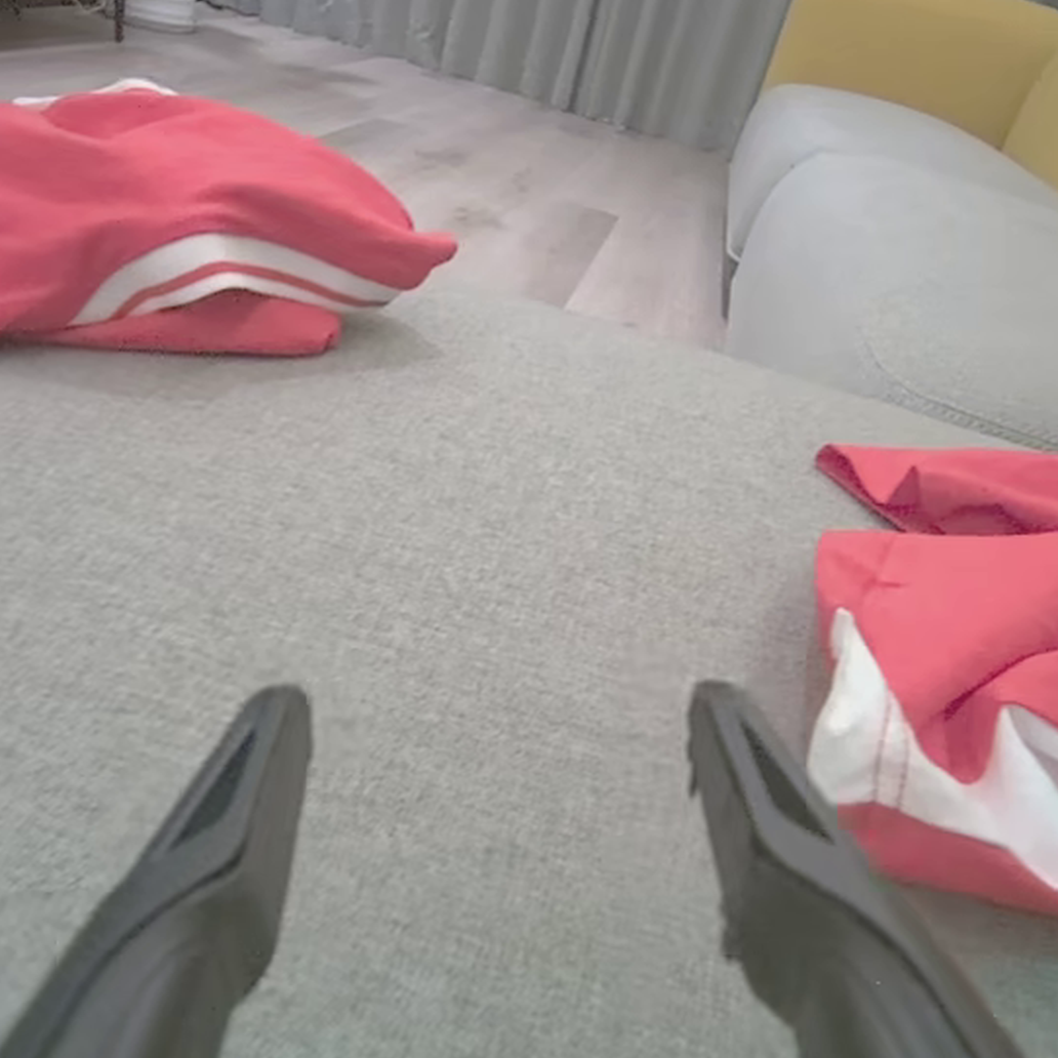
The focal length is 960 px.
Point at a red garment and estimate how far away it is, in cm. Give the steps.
Location: (133, 221)
Endpoints: (32, 108), (33, 339)
Apparent span = sqrt((33 - 32)**2 + (339 - 108)**2) = 231 px
True span ~ 6.9 cm
Distance = focal length * true span / apparent span = 960 * 6.9 / 231 = 28.7 cm
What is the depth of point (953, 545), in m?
0.261
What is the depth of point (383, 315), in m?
0.380
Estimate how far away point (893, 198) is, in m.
1.084
